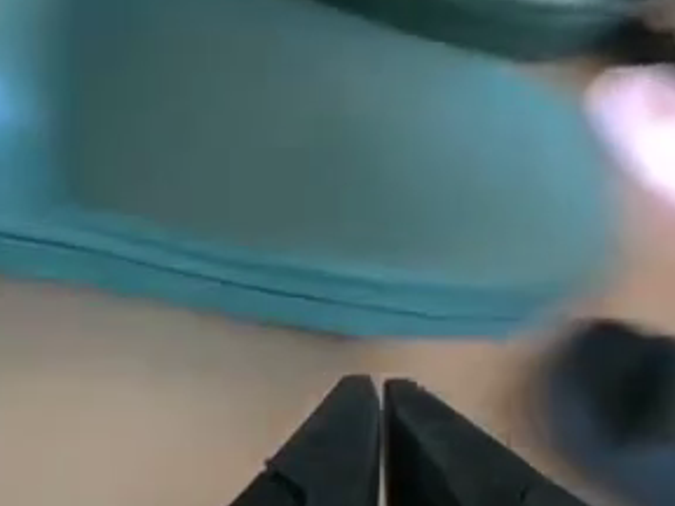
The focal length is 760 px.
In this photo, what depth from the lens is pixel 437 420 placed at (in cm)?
8.9

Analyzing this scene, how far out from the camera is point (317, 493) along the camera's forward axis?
69 millimetres

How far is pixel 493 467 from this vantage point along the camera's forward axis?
7.5 centimetres

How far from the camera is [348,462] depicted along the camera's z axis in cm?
7.6

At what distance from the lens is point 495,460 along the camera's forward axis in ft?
0.251
